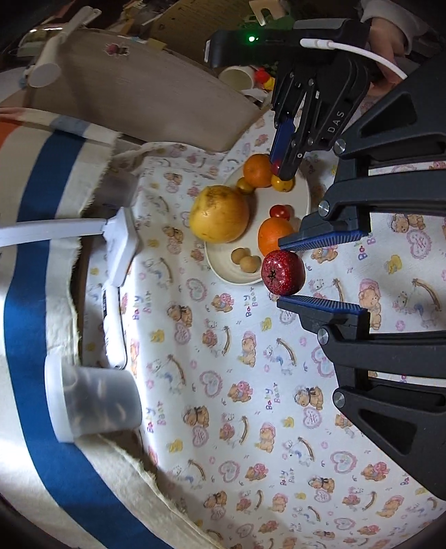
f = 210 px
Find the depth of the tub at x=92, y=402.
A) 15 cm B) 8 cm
A
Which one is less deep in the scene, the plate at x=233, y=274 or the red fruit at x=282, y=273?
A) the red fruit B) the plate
A
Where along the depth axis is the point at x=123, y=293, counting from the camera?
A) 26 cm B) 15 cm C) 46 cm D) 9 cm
A
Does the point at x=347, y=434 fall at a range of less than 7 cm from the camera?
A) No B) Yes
A
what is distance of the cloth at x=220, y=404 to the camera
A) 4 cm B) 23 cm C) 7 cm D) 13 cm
B
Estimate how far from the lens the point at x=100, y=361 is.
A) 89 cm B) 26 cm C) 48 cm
B
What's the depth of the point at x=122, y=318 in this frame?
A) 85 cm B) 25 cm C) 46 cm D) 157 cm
B
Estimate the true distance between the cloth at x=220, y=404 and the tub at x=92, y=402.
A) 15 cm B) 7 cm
A
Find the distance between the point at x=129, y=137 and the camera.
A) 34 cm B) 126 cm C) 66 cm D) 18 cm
A
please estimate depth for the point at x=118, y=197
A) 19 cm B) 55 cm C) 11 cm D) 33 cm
D
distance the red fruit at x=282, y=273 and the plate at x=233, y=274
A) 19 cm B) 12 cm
A
